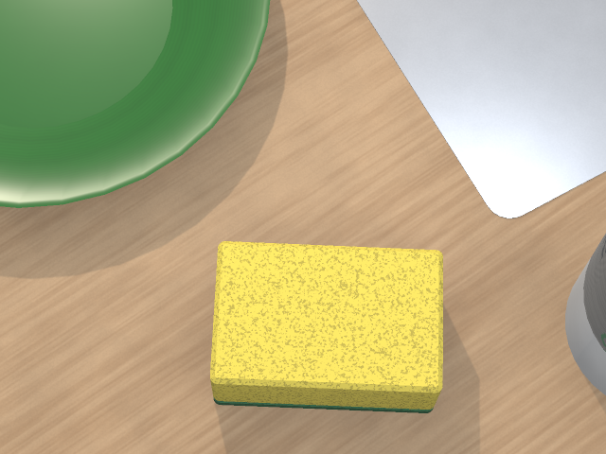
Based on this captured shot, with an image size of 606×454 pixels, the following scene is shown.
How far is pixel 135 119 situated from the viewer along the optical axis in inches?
25.49

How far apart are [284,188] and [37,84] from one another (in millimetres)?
121

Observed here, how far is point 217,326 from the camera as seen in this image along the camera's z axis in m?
0.58

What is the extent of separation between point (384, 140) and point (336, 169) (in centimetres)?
2.6

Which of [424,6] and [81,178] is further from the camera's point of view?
[424,6]

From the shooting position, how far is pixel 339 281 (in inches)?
23.30

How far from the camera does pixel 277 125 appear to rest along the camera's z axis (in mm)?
658

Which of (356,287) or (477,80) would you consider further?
(477,80)

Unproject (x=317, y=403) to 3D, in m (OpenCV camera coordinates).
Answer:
(0.006, 0.073, 0.603)

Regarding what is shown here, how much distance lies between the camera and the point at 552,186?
65.0 centimetres

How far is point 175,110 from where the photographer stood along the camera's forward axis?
64.4cm

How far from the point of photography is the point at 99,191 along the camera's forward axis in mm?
621

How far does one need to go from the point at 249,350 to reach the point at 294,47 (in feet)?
0.53

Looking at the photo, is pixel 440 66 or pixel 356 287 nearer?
pixel 356 287

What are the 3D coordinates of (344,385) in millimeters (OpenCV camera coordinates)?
(16, 63, 578)

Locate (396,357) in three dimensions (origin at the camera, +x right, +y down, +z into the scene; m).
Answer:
(0.037, 0.052, 0.581)

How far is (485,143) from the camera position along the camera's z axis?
2.153 feet

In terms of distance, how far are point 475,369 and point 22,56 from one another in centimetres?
24.7

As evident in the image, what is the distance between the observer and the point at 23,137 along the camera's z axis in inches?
25.46

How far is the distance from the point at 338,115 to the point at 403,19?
58mm

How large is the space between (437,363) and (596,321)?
64mm
